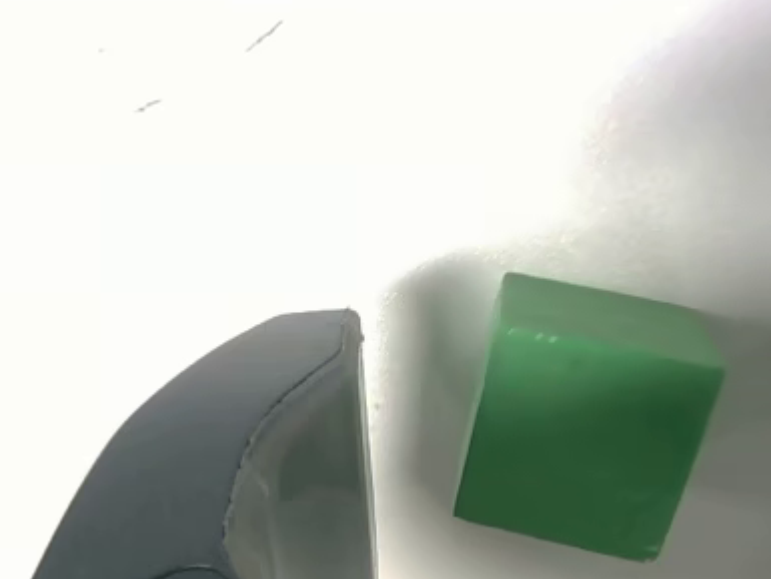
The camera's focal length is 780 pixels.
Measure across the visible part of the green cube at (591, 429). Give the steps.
Real size ≈ 5.0 cm
Edge pixels: (567, 543), (620, 294)
Apparent size = √((620 − 567)² + (543 − 294)²) = 255 px
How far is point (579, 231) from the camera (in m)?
0.161
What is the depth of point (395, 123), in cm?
16.1
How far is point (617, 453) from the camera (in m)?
0.135
